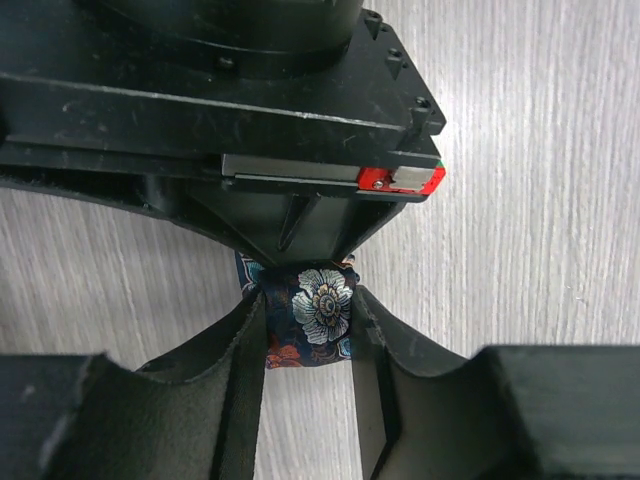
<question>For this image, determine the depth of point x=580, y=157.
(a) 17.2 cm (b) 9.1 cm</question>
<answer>(a)</answer>
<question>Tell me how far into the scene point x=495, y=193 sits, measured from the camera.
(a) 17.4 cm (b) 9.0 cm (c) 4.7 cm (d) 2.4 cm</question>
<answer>(a)</answer>
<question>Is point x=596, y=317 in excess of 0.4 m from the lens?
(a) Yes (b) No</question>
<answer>(b)</answer>
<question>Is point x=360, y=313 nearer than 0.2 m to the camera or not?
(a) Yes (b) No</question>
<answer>(a)</answer>
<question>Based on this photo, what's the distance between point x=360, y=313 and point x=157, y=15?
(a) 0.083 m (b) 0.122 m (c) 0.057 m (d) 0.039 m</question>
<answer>(a)</answer>
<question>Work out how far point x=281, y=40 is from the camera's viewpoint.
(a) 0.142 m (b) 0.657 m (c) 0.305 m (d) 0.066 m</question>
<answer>(d)</answer>
